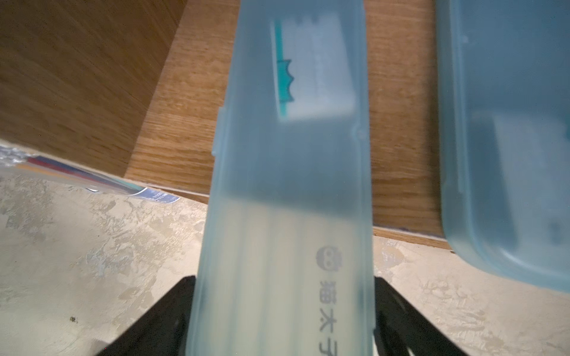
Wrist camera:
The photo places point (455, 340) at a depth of 233 mm.
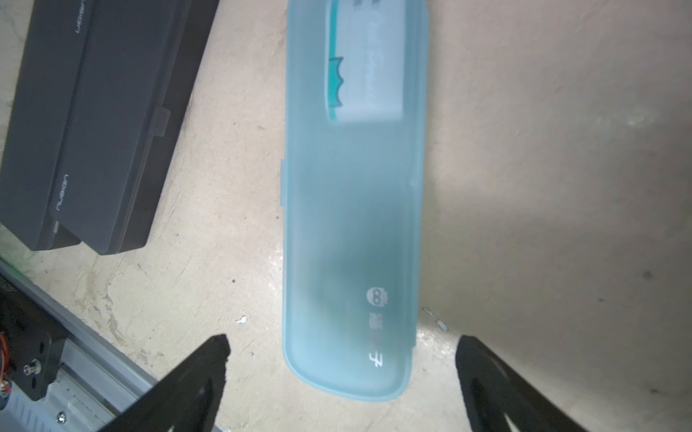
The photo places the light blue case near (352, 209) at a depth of 131 mm.
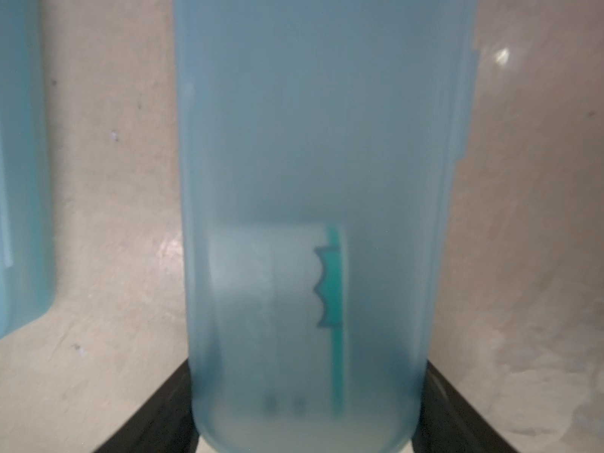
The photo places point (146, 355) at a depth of 103 mm.
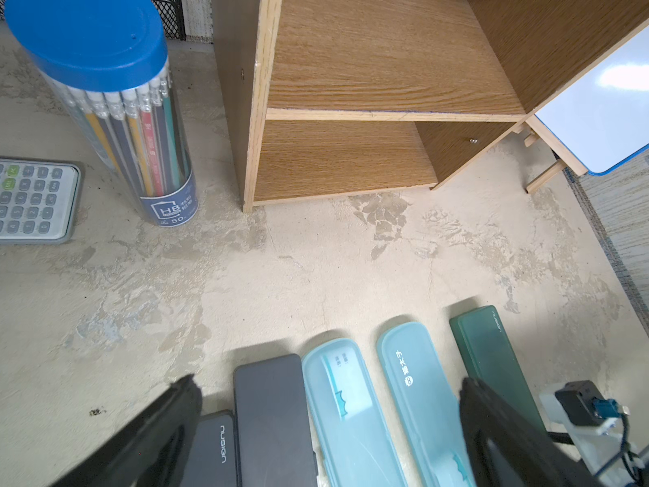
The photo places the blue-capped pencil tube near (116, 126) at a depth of 173 mm.
